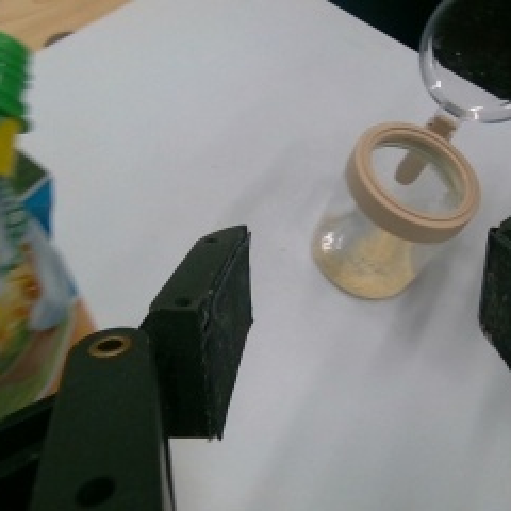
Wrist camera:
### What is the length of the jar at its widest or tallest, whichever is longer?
11.8 centimeters.

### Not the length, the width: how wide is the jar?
7.5 centimeters.

